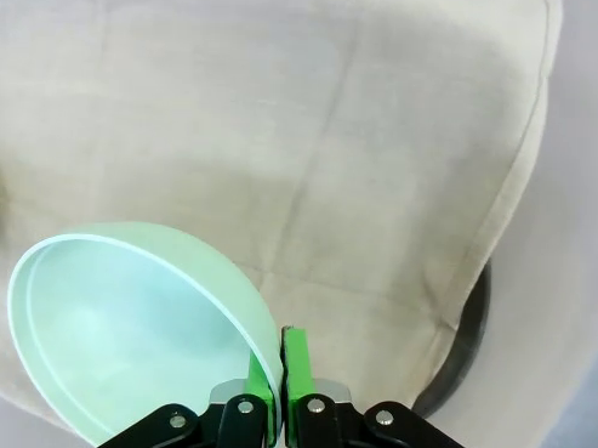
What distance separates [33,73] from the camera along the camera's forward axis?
20.7cm

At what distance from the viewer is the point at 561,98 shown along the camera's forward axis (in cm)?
18.8

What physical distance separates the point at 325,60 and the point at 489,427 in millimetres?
237

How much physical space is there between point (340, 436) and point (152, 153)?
17.1cm

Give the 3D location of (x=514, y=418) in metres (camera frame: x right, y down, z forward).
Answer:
(0.140, 0.122, 0.239)

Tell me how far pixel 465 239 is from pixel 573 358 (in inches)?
4.71

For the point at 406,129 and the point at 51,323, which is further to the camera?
the point at 406,129

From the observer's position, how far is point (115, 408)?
0.16 meters

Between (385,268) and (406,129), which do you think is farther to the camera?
(385,268)

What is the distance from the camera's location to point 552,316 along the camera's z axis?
8.62 inches

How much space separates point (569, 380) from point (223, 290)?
235 mm

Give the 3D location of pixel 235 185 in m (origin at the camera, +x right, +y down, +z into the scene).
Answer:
(-0.031, -0.019, 0.214)

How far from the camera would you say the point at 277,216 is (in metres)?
0.22

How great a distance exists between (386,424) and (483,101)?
14.3cm

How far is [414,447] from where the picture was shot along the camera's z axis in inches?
3.59

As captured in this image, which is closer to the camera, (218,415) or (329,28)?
(218,415)

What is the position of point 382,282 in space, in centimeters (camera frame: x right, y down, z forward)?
(4.2, 2.9, 21.8)

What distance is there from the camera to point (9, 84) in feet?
0.69

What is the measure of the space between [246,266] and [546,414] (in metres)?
0.21

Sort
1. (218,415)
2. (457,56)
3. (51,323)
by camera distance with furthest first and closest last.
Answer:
(457,56)
(51,323)
(218,415)

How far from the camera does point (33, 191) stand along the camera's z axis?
22.9 cm

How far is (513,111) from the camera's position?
0.17 meters

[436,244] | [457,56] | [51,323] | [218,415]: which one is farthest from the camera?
[436,244]
